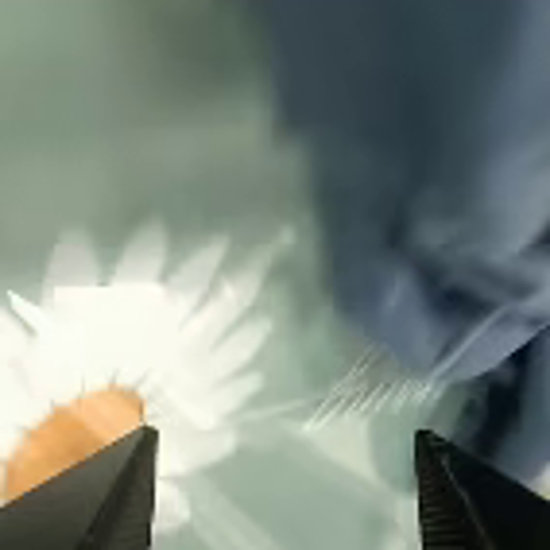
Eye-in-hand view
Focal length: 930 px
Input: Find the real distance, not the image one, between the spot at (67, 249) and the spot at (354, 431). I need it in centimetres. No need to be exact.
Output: 17 cm.
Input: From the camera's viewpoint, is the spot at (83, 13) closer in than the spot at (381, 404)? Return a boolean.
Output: True
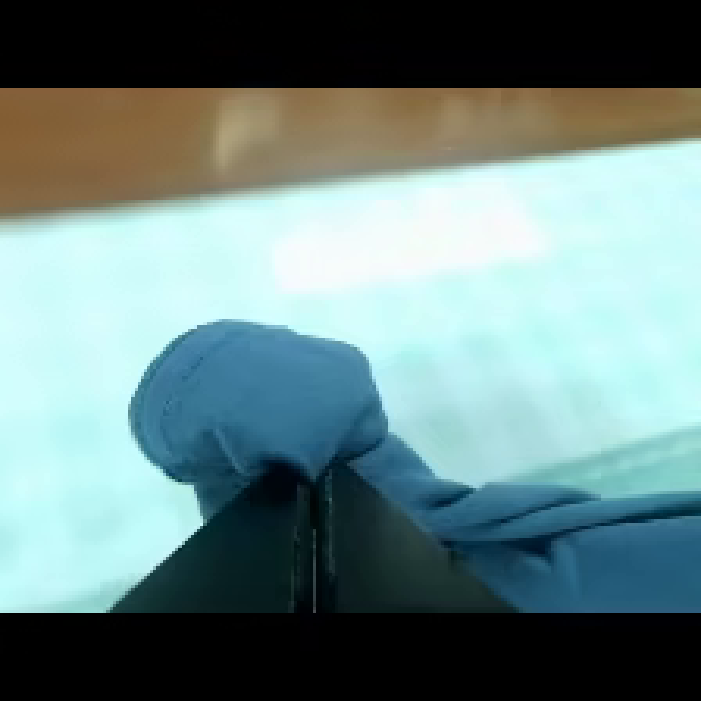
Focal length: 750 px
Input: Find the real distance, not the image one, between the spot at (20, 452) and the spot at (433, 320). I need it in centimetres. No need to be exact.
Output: 39 cm.
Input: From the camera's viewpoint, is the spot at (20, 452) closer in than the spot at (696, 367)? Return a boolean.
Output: True
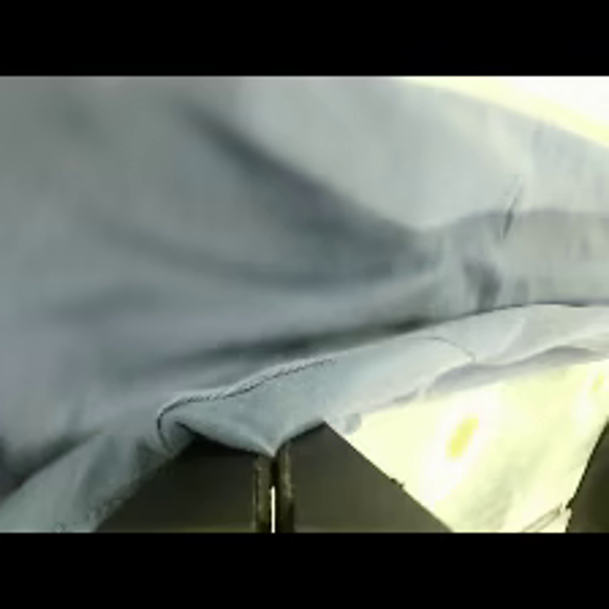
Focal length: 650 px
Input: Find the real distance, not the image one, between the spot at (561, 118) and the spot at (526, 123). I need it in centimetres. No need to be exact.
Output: 4 cm.
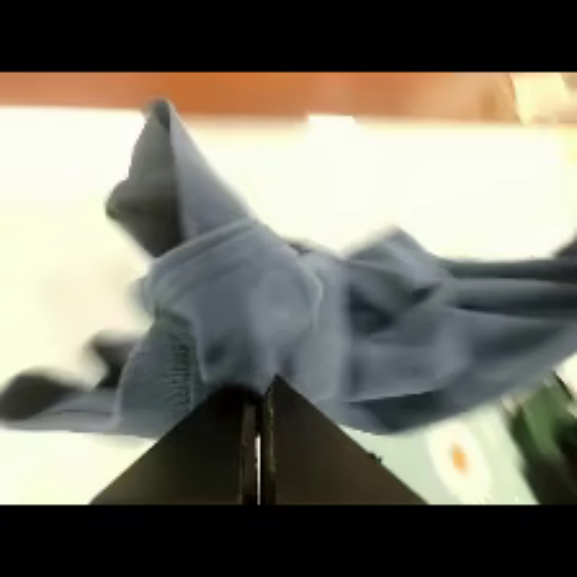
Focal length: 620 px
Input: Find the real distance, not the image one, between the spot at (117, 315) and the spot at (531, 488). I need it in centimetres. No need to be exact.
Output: 65 cm.
